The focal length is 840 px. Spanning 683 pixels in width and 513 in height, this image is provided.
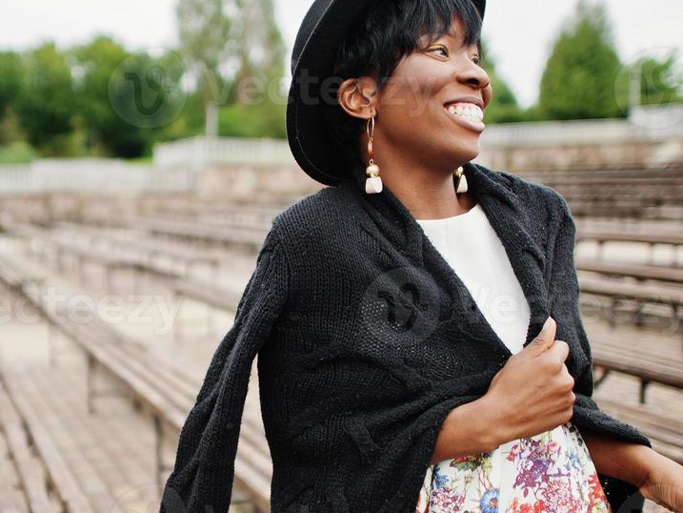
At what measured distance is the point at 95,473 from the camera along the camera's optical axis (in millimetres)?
4496

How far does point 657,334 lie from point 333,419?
25.7 feet

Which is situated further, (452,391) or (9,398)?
(9,398)

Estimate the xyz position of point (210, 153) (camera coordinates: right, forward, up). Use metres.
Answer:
(-4.08, 26.02, 3.16)

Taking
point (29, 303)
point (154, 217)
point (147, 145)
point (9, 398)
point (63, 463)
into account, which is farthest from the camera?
point (147, 145)

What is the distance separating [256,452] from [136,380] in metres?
1.40

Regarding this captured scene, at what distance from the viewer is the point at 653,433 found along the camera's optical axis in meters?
3.42

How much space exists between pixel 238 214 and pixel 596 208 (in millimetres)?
7303

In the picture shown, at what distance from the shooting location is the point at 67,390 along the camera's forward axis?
6.34 m

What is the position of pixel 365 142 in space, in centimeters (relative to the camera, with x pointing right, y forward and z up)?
(3, 140, 18)

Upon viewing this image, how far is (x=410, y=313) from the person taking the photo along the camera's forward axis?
1267 millimetres

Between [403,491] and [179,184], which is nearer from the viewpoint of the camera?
[403,491]

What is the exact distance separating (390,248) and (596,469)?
0.55m

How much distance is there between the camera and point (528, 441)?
132 centimetres

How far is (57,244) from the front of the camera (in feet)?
45.1

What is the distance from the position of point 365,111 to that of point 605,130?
27.5 m

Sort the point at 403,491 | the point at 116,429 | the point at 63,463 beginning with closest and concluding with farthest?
the point at 403,491, the point at 63,463, the point at 116,429

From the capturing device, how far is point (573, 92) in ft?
148

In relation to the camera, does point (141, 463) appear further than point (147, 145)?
No

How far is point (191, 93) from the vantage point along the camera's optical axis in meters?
52.0

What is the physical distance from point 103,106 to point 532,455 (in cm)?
4514

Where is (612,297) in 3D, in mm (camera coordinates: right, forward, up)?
(2188, 7286, -359)

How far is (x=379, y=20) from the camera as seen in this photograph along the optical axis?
1.35 m
